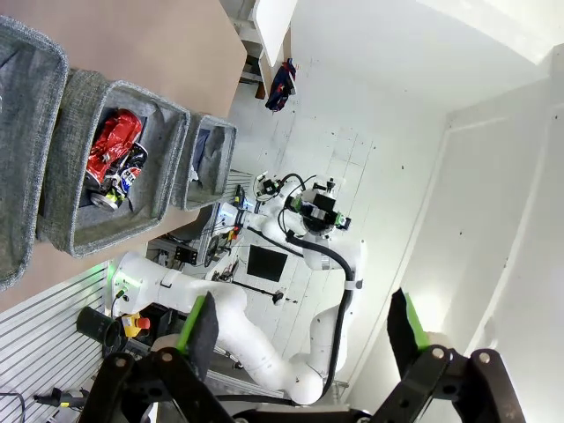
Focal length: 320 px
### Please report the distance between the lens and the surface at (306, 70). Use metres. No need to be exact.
approx. 3.5 m

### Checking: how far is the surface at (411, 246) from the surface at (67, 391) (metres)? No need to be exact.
approx. 3.8 m

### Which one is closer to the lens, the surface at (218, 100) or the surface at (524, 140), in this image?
the surface at (218, 100)

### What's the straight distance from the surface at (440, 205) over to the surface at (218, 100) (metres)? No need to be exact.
approx. 3.1 m

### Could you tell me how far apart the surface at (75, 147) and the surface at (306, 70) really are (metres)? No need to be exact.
approx. 3.7 m

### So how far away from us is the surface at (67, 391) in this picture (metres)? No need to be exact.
approx. 0.6 m

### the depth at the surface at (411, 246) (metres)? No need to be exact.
approx. 3.8 m

